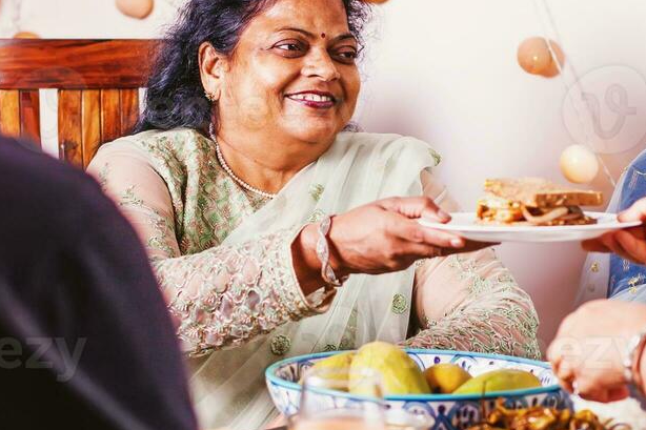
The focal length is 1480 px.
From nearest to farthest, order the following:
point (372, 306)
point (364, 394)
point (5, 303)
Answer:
point (5, 303) → point (364, 394) → point (372, 306)

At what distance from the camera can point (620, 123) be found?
2.86m

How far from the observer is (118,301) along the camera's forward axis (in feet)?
3.01

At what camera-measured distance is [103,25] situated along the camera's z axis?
11.1 feet

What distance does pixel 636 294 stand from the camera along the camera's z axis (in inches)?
94.6

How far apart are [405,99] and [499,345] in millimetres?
938

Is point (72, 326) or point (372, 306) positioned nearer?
point (72, 326)

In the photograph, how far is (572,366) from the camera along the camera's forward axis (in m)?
1.50

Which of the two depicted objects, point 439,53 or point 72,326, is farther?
point 439,53

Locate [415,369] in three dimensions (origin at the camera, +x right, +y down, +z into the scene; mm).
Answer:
(106, 177, 1706)

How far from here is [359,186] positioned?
105 inches

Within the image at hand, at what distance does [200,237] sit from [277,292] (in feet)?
1.48

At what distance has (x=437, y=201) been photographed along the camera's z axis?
2.78 metres

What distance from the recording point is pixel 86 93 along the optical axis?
2.93 meters

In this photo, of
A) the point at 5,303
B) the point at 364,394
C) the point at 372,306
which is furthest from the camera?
the point at 372,306

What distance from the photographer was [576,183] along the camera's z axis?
2.88 metres

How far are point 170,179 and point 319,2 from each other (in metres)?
0.42

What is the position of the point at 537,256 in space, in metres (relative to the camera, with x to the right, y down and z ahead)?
(0.44, 0.08, 3.00)

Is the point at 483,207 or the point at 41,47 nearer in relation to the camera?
the point at 483,207

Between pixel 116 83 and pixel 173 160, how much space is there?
39 centimetres

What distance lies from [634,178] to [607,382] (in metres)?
1.12

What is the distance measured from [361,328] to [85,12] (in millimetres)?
1198

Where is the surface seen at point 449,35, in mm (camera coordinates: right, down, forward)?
(259, -368, 3004)
